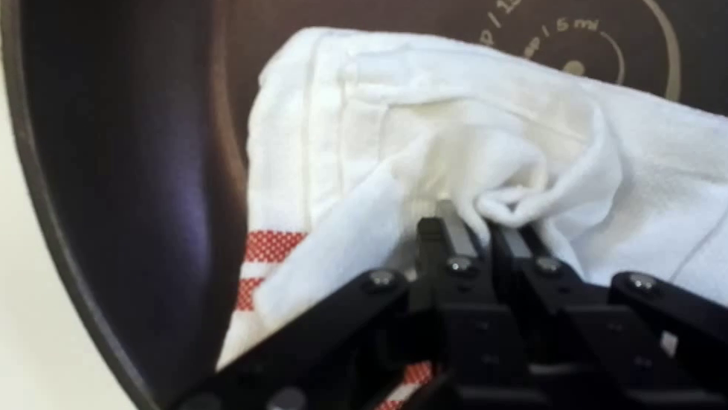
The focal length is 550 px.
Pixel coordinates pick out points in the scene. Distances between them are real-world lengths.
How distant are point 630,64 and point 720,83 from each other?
2.5 centimetres

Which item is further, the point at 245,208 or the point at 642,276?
the point at 245,208

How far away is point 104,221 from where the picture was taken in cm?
17.9

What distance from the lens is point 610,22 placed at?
161 mm

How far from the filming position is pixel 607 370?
0.085m

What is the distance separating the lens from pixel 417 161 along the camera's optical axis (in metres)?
0.151

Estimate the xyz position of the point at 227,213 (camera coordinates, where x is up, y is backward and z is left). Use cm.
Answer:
(-0.3, -20.3, 5.0)

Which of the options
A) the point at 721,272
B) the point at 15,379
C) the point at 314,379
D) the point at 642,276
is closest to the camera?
the point at 314,379

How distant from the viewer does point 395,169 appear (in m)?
0.152

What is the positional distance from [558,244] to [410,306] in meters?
0.052

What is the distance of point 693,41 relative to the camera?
0.513 ft

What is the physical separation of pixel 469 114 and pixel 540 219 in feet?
0.115

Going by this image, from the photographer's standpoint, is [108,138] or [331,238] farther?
[108,138]

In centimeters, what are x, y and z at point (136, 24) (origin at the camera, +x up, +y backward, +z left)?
(6.0, -18.0, 7.6)

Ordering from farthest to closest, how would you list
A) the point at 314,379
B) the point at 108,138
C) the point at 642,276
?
the point at 108,138 > the point at 642,276 > the point at 314,379

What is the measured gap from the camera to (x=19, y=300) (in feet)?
0.822

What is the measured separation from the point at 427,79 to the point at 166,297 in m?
0.115

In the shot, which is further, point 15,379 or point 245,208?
point 15,379

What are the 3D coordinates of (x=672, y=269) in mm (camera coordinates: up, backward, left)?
(-17, -147, -83)

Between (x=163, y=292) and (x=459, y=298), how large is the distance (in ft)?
0.396

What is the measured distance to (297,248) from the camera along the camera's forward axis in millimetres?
148

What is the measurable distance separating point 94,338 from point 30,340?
106mm

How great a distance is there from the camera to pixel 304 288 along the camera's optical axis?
144 millimetres
